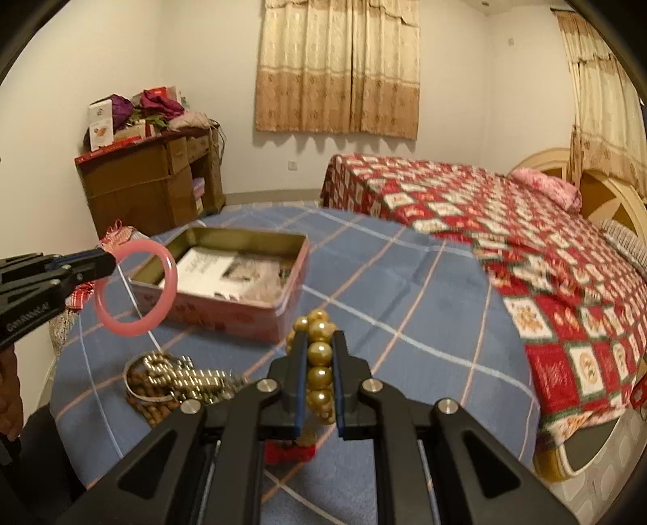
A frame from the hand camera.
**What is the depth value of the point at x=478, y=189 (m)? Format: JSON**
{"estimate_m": 0.90}

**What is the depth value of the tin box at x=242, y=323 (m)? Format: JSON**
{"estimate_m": 0.23}

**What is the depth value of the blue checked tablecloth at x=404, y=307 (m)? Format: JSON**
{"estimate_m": 0.28}

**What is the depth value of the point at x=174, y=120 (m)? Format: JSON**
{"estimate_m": 1.15}

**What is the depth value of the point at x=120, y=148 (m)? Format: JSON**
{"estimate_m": 0.78}

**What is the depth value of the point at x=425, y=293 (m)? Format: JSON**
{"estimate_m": 0.30}

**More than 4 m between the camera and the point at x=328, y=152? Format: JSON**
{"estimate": false}

